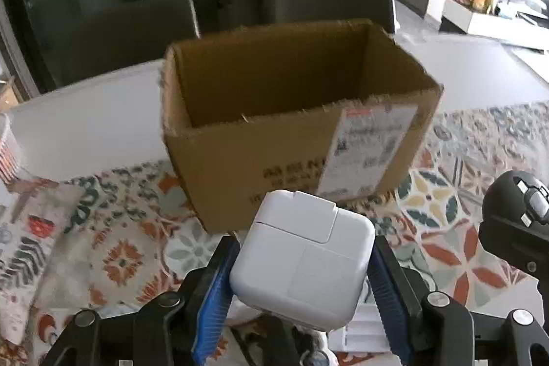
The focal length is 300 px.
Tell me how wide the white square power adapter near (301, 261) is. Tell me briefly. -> Probably around 4.2 centimetres.
